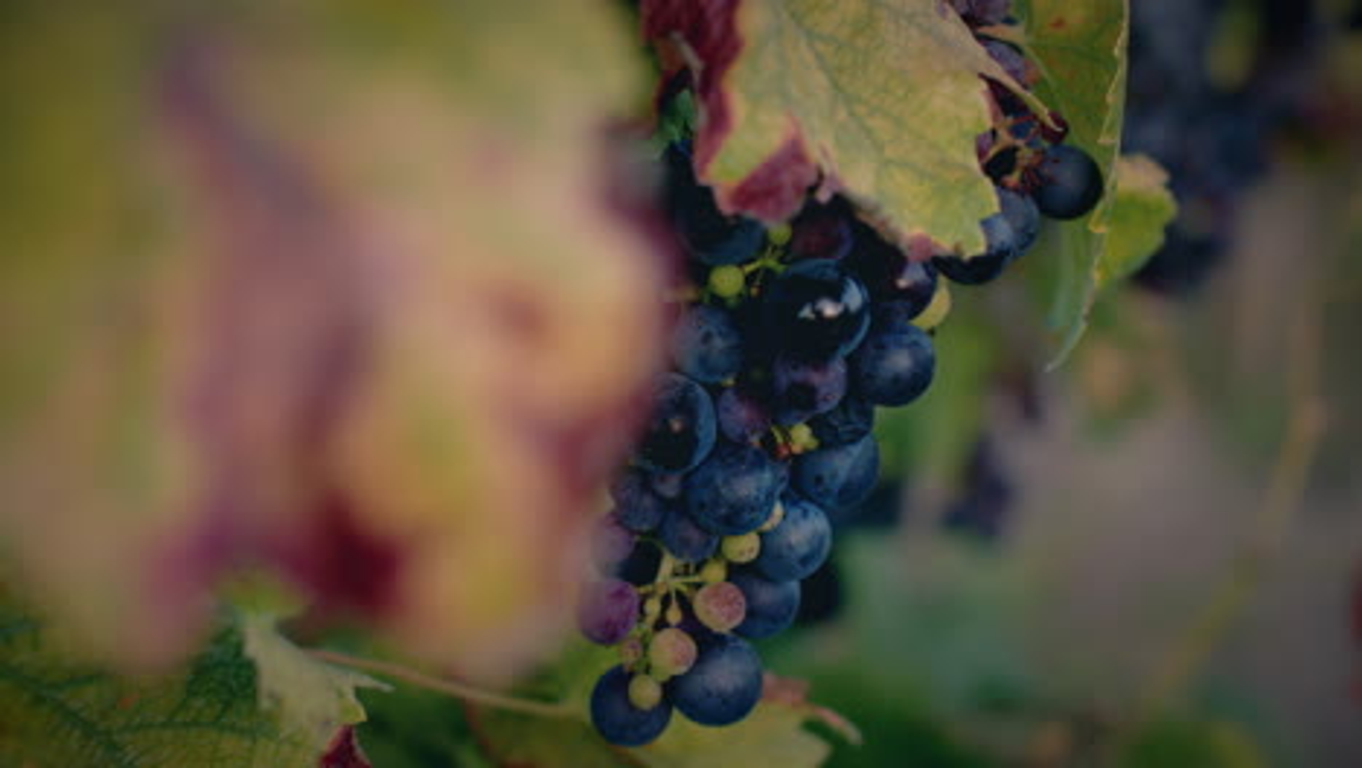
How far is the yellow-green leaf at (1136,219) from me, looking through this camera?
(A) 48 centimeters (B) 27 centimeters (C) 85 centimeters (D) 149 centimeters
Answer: B
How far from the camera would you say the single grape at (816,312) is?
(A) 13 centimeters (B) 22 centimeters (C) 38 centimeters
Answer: B
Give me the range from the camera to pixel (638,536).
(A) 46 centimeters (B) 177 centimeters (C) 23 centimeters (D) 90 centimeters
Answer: C
